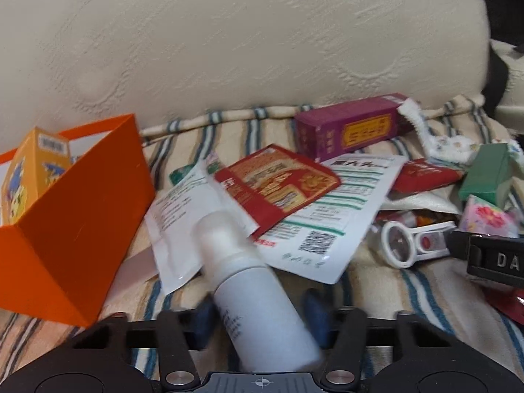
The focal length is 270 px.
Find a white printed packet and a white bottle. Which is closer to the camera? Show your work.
White printed packet: pixel (340, 219), depth ~ 17.6 cm
White bottle: pixel (249, 296), depth ~ 11.8 cm
Comparison: 11.8 < 17.6
Answer: white bottle
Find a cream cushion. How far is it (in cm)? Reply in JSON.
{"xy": [249, 50], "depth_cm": 29.2}
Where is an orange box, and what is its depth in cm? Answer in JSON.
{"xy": [66, 240], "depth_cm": 13.6}
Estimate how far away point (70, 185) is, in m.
0.139
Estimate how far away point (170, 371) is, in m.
0.064
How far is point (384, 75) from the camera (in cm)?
30.3
